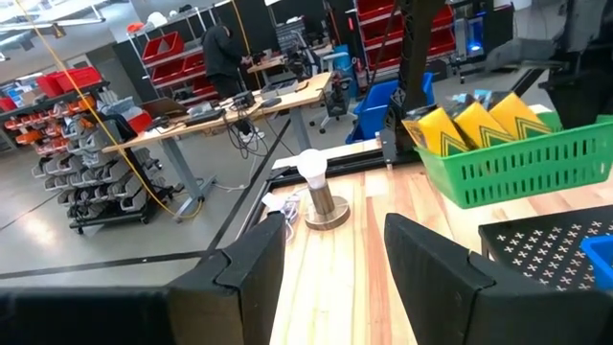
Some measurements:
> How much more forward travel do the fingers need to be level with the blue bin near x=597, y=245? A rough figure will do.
0.09m
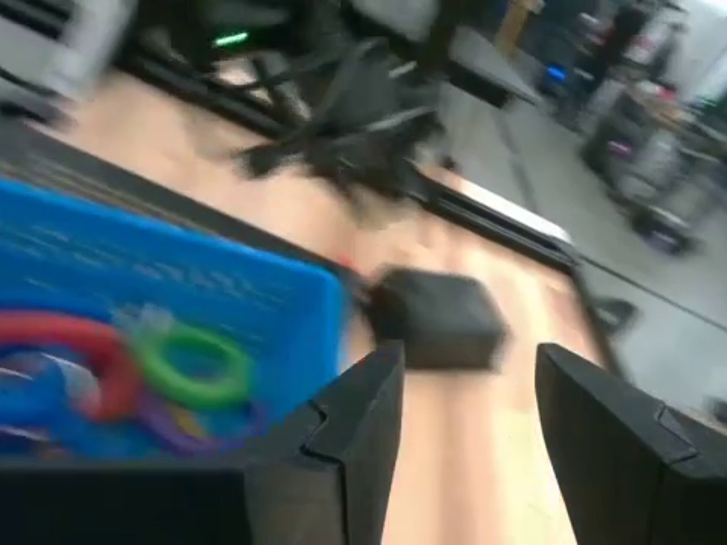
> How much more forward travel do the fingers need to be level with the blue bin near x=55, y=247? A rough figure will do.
0.08m
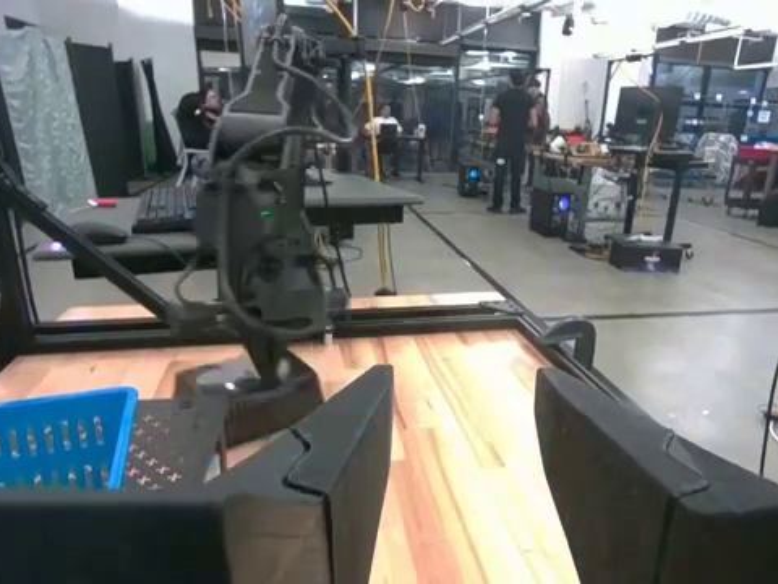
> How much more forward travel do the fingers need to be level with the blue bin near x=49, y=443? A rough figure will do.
0.11m
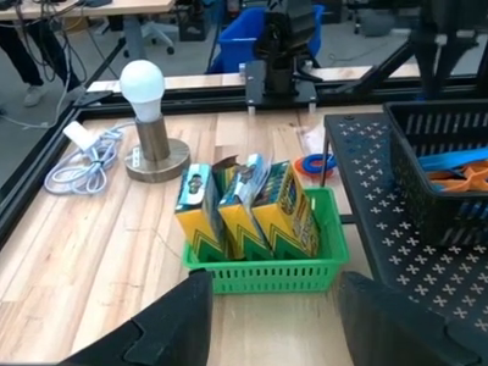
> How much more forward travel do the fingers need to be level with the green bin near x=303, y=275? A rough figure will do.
0.24m
